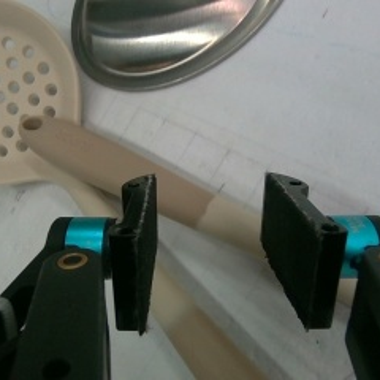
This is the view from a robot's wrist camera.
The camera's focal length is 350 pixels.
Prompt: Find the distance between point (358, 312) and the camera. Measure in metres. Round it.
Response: 0.07 metres.

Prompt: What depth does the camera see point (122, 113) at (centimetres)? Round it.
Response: 18 centimetres.

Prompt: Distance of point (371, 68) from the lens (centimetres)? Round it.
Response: 14 centimetres.

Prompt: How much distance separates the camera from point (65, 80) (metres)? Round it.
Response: 0.19 metres.

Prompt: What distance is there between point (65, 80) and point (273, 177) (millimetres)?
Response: 145 millimetres.

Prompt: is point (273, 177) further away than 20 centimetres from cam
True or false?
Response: False.

